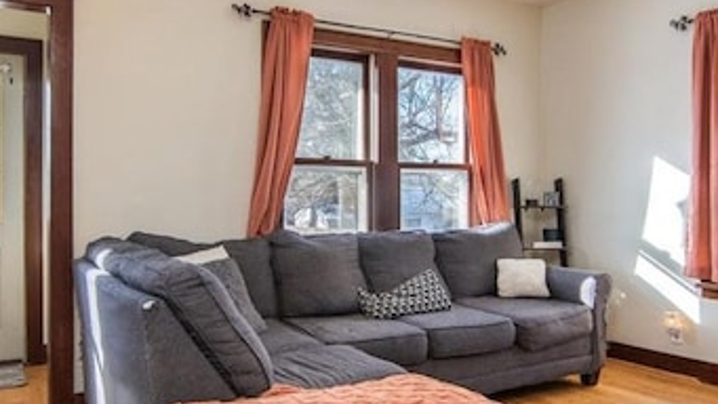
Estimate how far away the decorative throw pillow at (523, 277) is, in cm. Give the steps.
Endpoints: (496, 277), (546, 277)
Actual size ≈ 31.6 cm
Size in pixels = 546 - 496 = 50 px
Focal length ≈ 650 px
Depth = focal length · actual size / size in pixels = 650 · 31.6 / 50 = 410.8 cm
